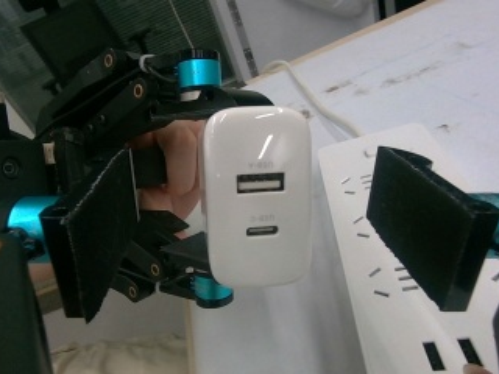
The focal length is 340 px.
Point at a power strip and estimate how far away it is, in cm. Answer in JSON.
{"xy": [417, 338], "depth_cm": 15.4}
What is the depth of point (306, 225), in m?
0.093
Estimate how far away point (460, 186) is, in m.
0.210
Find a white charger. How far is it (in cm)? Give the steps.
Position in the image: (254, 148)
Edge pixels: (255, 106), (255, 285)
Size in the image = 285 - 106 = 179 px
Real size ≈ 4.9 cm
Depth = focal length · real size / size in the image = 340 · 4.9 / 179 = 9.3 cm
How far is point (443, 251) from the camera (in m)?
0.080
